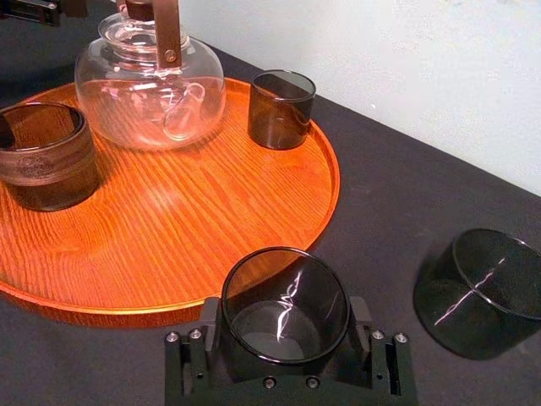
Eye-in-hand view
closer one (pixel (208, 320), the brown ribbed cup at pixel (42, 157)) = Pixel (208, 320)
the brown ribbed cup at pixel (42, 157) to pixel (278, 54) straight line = 0.365m
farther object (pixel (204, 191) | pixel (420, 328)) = Pixel (204, 191)
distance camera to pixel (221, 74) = 0.336m
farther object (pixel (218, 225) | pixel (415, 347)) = Pixel (218, 225)
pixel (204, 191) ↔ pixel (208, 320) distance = 0.153m
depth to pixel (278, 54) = 0.488m
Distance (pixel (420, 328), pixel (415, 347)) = 0.015m
